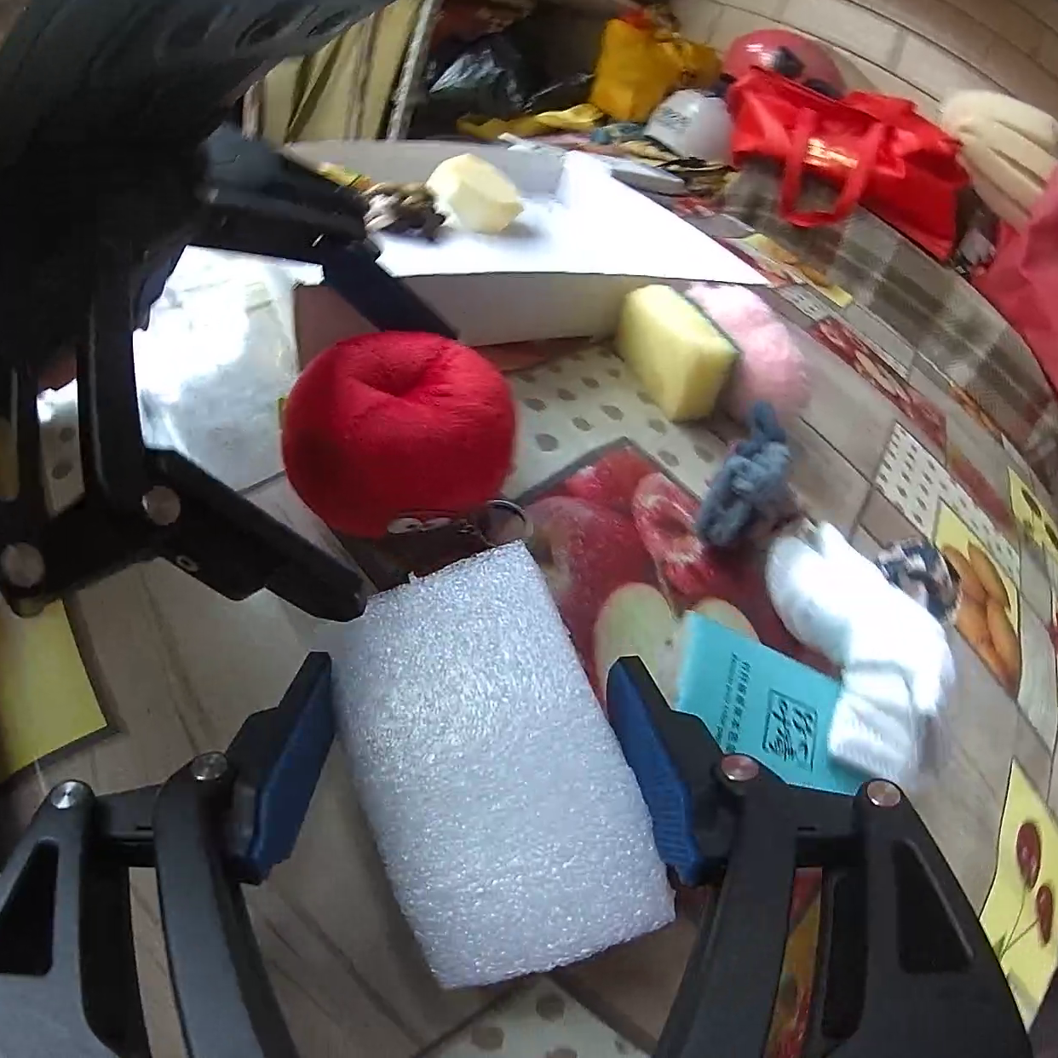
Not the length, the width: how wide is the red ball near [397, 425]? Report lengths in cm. approximately 6.4 cm
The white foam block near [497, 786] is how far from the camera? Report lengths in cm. approximately 9.2 cm
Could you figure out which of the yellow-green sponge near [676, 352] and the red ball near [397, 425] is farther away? the yellow-green sponge
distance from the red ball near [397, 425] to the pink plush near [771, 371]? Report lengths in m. approximately 0.173 m
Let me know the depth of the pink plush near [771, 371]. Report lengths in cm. approximately 20.0 cm
